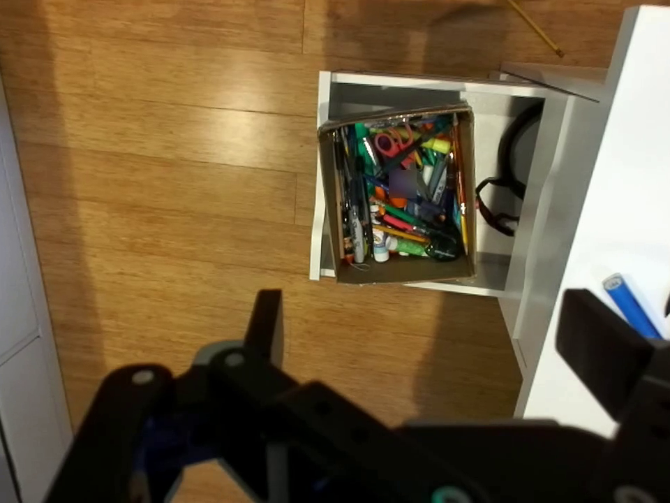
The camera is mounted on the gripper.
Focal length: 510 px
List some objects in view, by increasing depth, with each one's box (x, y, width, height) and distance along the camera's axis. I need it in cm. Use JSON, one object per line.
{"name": "scissors", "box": [374, 124, 41, 45], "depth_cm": 71.4}
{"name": "cardboard box", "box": [318, 103, 158, 181], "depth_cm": 76.3}
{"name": "white glue bottle", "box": [369, 204, 20, 59], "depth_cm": 77.9}
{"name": "white drawer", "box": [309, 71, 258, 258], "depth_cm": 86.2}

